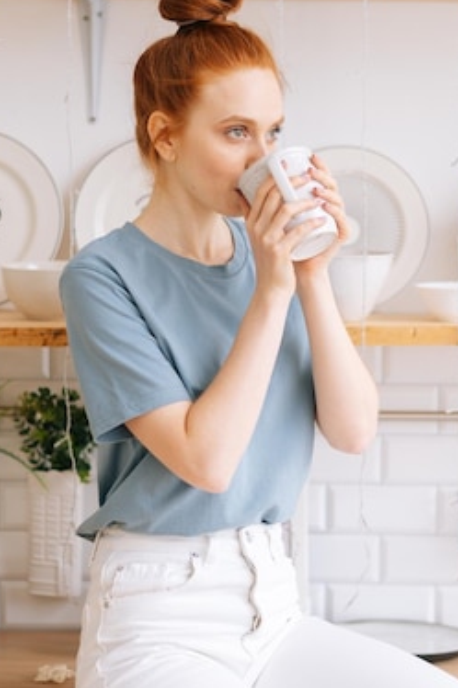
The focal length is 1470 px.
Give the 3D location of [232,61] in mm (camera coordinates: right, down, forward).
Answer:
(5, -341, 1784)

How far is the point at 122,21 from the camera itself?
233cm

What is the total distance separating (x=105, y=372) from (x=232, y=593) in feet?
1.03

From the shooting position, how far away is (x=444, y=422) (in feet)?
7.80

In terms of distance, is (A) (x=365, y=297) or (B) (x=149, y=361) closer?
(B) (x=149, y=361)

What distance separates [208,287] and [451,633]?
0.75 meters

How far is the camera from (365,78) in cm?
234

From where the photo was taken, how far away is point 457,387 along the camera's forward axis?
7.80ft

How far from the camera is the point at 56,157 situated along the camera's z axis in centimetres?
236

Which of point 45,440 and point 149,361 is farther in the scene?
point 45,440

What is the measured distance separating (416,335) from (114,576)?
0.59 m

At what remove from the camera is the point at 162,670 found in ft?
5.65

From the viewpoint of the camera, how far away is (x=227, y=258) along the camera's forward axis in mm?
1938

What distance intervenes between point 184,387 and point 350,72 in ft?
2.47

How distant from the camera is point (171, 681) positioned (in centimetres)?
170

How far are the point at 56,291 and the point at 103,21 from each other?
0.47 meters

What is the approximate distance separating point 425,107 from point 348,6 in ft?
0.66

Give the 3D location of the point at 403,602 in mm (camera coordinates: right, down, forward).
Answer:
(284, 420, 2382)

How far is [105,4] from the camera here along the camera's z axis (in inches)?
91.4

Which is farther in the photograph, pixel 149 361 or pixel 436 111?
pixel 436 111

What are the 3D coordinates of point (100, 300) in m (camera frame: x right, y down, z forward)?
(-0.16, -0.05, 1.79)
